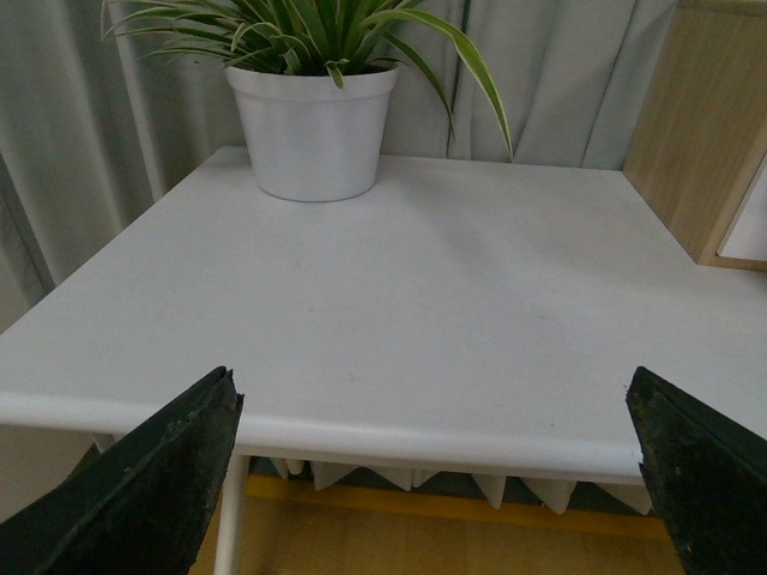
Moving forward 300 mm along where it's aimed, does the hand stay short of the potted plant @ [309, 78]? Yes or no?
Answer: yes
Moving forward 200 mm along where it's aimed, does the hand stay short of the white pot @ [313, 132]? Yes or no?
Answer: yes
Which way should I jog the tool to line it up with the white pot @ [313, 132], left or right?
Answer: Left!
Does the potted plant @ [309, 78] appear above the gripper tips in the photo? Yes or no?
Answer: Yes.
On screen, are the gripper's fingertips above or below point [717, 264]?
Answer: The gripper's fingertips appear below point [717, 264] in the picture.
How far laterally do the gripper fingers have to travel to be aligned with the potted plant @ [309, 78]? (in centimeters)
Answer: Roughly 7.6 cm left for the potted plant @ [309, 78].
